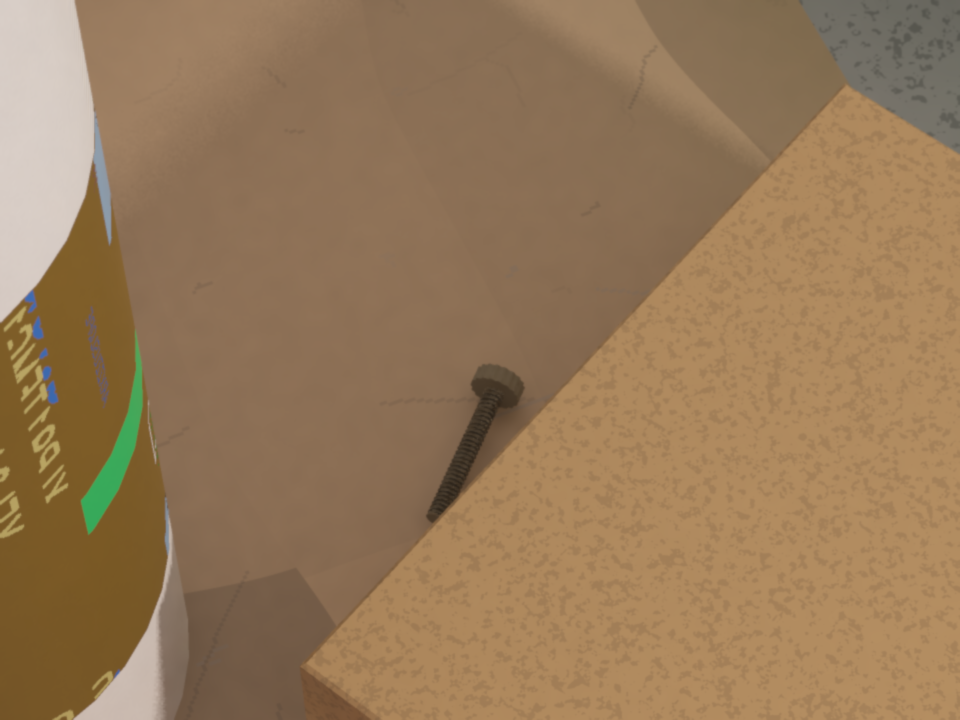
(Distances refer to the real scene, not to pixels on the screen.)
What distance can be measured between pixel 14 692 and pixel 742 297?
0.143m

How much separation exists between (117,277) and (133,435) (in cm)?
3.5

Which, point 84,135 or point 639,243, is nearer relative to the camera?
point 84,135

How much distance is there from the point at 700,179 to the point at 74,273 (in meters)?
0.212

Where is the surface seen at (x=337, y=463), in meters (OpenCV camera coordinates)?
(-0.026, 0.019, 0.609)

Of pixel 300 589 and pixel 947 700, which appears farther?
pixel 300 589

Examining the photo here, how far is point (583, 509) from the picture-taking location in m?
0.545

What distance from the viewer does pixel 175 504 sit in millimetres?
605

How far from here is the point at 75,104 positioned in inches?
17.34

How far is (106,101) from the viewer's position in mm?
654

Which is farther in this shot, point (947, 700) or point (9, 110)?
point (947, 700)

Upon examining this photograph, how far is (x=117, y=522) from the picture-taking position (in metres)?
0.512

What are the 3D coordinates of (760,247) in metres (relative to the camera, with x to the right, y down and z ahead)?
(0.049, -0.020, 0.572)

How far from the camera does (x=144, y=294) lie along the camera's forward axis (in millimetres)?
629

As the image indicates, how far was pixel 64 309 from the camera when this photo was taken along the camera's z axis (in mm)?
458

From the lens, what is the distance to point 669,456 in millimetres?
550

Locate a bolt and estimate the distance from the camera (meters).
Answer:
(492,396), 0.609 meters

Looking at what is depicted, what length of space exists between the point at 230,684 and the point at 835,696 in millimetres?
117
